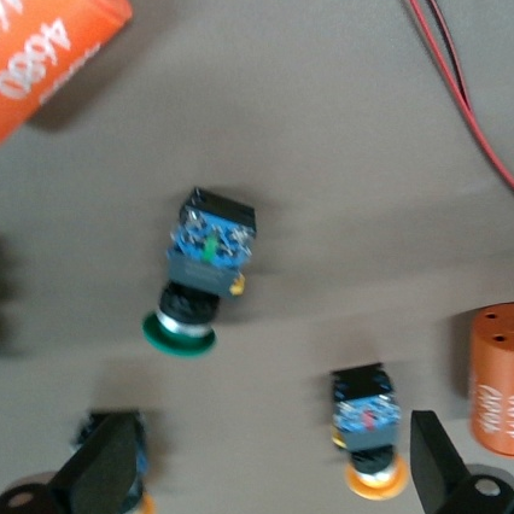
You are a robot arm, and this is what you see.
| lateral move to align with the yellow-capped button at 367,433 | 4.6 centimetres right |
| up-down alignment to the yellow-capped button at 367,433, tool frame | 5.7 centimetres down |
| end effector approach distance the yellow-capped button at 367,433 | 10.3 centimetres |
